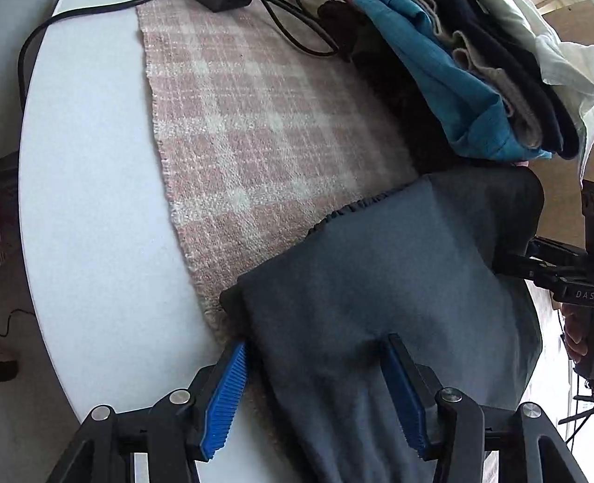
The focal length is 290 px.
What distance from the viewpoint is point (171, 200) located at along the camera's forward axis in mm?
130

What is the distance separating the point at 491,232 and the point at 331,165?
0.130 metres

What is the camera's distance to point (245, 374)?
0.110 metres

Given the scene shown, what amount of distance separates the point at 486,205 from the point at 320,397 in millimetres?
171

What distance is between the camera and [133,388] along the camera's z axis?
97 mm

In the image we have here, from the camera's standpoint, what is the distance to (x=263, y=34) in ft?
0.649

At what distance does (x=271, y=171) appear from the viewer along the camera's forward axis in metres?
0.163

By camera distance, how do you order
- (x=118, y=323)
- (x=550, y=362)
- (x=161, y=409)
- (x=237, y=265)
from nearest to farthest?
(x=161, y=409) → (x=118, y=323) → (x=237, y=265) → (x=550, y=362)

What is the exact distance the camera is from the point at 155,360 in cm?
10.6

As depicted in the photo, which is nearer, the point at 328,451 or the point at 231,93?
the point at 328,451

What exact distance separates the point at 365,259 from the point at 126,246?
0.111m

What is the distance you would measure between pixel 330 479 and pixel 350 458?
0.015 meters

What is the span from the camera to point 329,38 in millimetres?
238

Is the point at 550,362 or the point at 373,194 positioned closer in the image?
the point at 373,194

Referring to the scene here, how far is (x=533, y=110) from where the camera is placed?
13.2cm

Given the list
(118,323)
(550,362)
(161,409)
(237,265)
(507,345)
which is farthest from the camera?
(550,362)

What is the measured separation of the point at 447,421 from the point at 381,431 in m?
0.072

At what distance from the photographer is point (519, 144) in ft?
0.534

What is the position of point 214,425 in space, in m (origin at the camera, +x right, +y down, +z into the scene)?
(-0.025, 0.052, 0.067)

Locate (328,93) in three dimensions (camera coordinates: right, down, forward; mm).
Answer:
(23, -122, 209)

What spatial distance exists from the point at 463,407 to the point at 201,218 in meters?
0.133

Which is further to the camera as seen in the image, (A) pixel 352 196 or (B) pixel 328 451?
(A) pixel 352 196

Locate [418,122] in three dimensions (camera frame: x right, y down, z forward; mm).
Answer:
(112, -114, 233)
